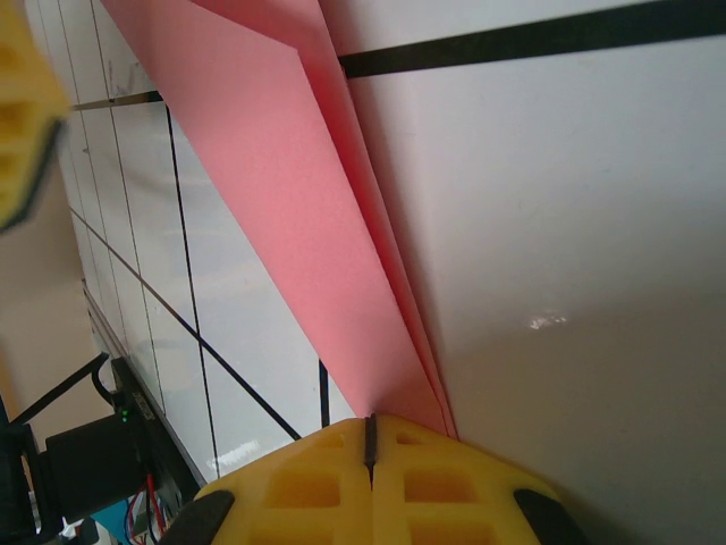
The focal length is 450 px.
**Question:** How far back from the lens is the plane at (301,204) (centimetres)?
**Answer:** 9.1 cm

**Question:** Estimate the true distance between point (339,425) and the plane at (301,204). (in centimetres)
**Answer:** 4.4 cm

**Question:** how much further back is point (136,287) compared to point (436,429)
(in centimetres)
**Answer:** 20.6 cm

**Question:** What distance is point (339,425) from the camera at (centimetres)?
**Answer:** 8.5 cm

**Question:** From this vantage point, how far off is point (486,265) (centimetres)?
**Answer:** 6.7 cm

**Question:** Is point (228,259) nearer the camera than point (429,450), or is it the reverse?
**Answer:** point (429,450)

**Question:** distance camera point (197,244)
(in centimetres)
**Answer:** 17.1 cm

